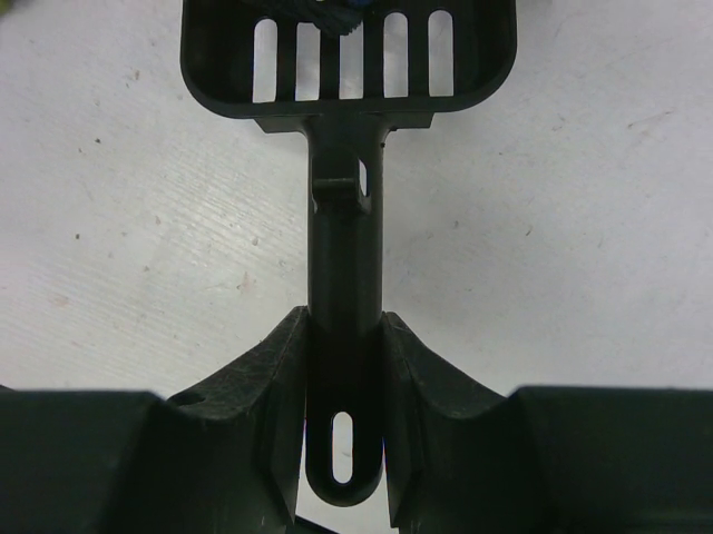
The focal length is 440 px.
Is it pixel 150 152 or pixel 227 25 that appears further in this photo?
pixel 150 152

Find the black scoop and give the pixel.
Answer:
[347, 67]

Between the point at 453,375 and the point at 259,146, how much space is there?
161mm

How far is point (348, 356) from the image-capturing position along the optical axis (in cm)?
12.5

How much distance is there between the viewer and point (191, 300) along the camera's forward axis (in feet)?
0.77

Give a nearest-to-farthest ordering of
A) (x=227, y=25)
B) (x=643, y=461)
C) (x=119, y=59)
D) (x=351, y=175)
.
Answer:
1. (x=643, y=461)
2. (x=351, y=175)
3. (x=227, y=25)
4. (x=119, y=59)

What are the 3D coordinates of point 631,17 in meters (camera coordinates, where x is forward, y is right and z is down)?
(0.196, 0.125, -0.113)

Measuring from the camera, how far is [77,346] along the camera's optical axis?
0.24 metres

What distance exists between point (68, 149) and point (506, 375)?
0.26m

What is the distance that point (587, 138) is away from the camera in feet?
0.69

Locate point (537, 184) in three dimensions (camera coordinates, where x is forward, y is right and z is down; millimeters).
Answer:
(217, 91, -41)

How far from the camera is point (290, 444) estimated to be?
0.10m

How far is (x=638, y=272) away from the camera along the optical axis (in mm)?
230

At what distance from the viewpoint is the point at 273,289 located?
0.23m

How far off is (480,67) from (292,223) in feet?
0.39

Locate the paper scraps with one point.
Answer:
[332, 12]

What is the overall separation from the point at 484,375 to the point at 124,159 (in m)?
0.22

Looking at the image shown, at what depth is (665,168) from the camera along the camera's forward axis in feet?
0.71
